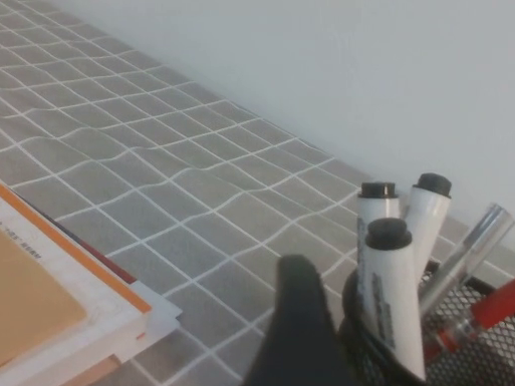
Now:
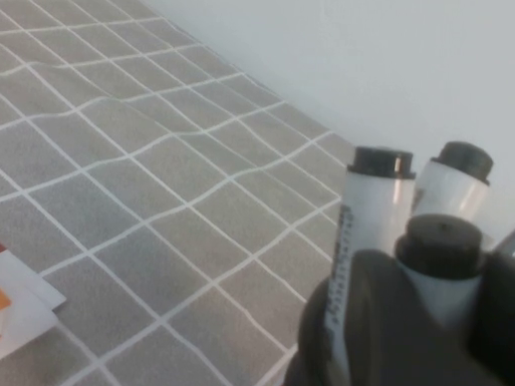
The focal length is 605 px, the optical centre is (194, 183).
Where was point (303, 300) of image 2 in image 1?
hidden
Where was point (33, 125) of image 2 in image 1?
[141, 194]
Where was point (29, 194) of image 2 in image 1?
[146, 242]
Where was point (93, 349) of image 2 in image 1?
[205, 343]
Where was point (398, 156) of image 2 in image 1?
[385, 186]
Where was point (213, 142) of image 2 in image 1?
[276, 195]
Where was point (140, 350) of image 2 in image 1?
[237, 344]
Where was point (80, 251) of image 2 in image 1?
[187, 279]
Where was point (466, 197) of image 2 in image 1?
[436, 206]
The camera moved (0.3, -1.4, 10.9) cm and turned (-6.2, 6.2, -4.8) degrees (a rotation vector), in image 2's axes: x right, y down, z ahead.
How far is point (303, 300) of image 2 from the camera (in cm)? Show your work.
Match in image 1: hidden, so can't triangulate
Estimated depth: about 31.3 cm
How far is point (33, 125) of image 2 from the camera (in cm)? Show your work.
Match in image 1: (141, 194)
Lens distortion: small
Without the rotation = (141, 194) rotated by (6.2, -6.2, 4.8) degrees = (76, 121)
Shift in x = 76 - 33 = 43 px
Pixels from centre = 76 - 194 = -118 px
Depth = (focal length * move right - pixels from centre * move ahead) / shift = (605 * 0.3 - (-118) * 10.9) / 43 = (181.5 - (-1286.2)) / 43 = 1467.7 / 43 = 34.1 cm
